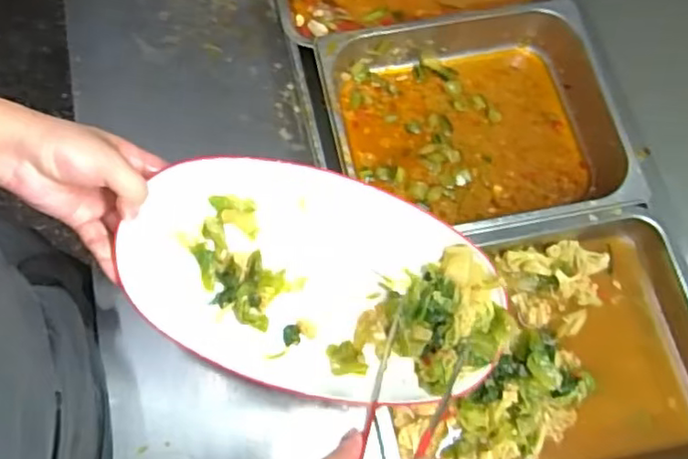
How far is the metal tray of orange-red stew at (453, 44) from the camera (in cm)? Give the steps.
Edges: (328, 108), (616, 108)
Physical span ~ 33.0 cm
Span in pixels = 616 - 328 = 288 px
Focal length ~ 620 px
Depth = focal length * physical span / span in pixels = 620 * 33.0 / 288 = 71.0 cm
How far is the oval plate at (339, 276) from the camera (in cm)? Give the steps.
Edges: (113, 248), (485, 261)
Physical span ~ 31.2 cm
Span in pixels = sqrt((485 - 113)**2 + (261 - 248)**2) = 372 px
Depth = focal length * physical span / span in pixels = 620 * 31.2 / 372 = 52.0 cm
